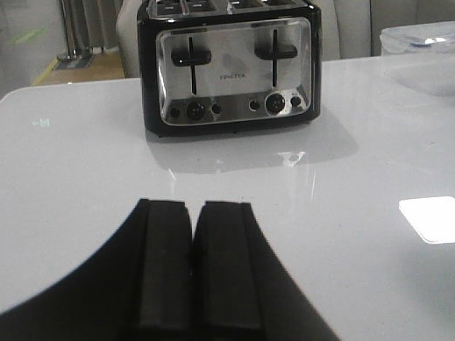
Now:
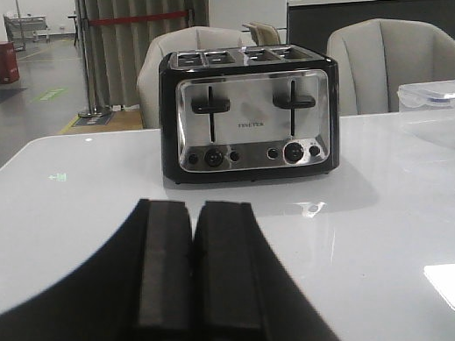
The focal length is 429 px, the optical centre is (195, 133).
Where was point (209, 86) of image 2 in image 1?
[190, 36]
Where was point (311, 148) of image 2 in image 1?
[292, 99]
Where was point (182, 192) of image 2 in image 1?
[165, 146]
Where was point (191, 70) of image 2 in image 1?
[171, 20]
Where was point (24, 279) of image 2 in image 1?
[10, 237]
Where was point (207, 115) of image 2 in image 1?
[188, 67]
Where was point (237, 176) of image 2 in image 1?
[219, 129]
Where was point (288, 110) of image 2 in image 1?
[270, 61]
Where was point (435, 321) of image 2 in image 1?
[405, 268]
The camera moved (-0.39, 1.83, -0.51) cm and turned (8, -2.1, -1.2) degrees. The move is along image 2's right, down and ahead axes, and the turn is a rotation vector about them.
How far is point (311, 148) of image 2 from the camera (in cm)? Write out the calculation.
In image 1: (292, 99)
Lens distortion: small
Corrected for the turn = (292, 99) rotated by (-8, 2.1, 1.2) degrees = (309, 161)
Parallax in y = 161 − 148 = 13 px
Pixels from centre = 161 − 133 = 28 px
Depth = (focal length × move down − pixels from centre × move ahead) ÷ parallax = (429 × 1.83 − 28 × (-0.51)) ÷ 13 = (785.07 − (-14.28)) ÷ 13 = 799.35 ÷ 13 = 61.5 cm
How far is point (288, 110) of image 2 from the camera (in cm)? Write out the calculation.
In image 1: (270, 61)
Lens distortion: small
Corrected for the turn = (270, 61) rotated by (-8, 2.1, 1.2) degrees = (286, 123)
Parallax in y = 123 − 110 = 13 px
Pixels from centre = 123 − 133 = -10 px
Depth = (focal length × move down − pixels from centre × move ahead) ÷ parallax = (429 × 1.83 − (-10) × (-0.51)) ÷ 13 = (785.07 − 5.1) ÷ 13 = 779.97 ÷ 13 = 60.0 cm
